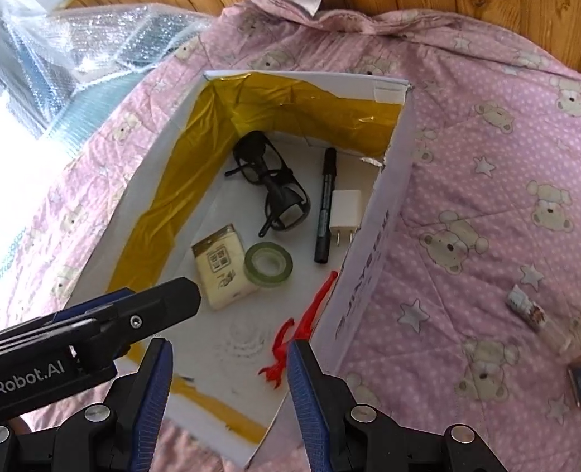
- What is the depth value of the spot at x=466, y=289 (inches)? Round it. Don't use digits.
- Eleven inches
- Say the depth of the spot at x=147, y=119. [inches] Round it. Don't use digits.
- Twenty inches
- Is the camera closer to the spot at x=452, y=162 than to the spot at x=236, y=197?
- Yes
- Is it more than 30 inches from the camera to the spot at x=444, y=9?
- No
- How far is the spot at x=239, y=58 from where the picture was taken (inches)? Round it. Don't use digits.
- Twenty-one inches
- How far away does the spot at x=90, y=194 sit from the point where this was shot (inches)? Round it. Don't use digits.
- Twenty inches
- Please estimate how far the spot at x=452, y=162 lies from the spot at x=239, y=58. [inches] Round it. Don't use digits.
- Fifteen inches
